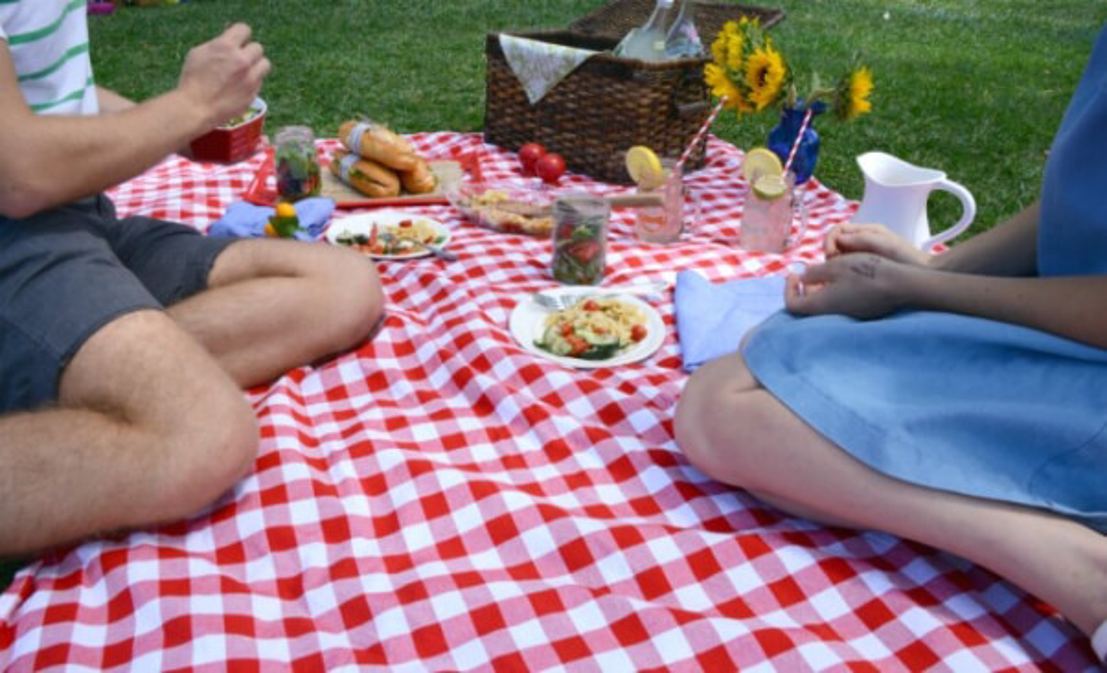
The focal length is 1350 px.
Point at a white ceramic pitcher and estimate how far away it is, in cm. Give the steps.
Location: (907, 199)
Opposite edges: (857, 164), (968, 227)
Size in pixels = sqrt((968 - 857)**2 + (227 - 164)**2) = 128 px
Physical size ~ 20.8 cm
Depth = focal length * physical size / size in pixels = 1350 * 20.8 / 128 = 219.4 cm
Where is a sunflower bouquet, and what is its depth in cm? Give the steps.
Location: (776, 78)
Opposite edges: (712, 57), (870, 103)
Size in pixels = sqrt((870 - 712)**2 + (103 - 57)**2) = 165 px
Physical size ~ 29.7 cm
Depth = focal length * physical size / size in pixels = 1350 * 29.7 / 165 = 243.0 cm
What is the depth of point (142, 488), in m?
1.656
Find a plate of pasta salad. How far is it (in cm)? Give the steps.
Location: (589, 330)
Opposite edges: (510, 326), (664, 331)
Size in pixels = sqrt((664 - 510)**2 + (331 - 326)**2) = 154 px
Physical size ~ 23.5 cm
Depth = focal length * physical size / size in pixels = 1350 * 23.5 / 154 = 206.0 cm
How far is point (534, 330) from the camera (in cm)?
208.3
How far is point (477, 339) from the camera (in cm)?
205.2
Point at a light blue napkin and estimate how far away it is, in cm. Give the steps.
Location: (262, 214)
Opposite edges: (212, 225), (333, 212)
Size in pixels = sqrt((333 - 212)**2 + (225 - 212)**2) = 122 px
Physical size ~ 21.7 cm
Depth = focal length * physical size / size in pixels = 1350 * 21.7 / 122 = 240.1 cm
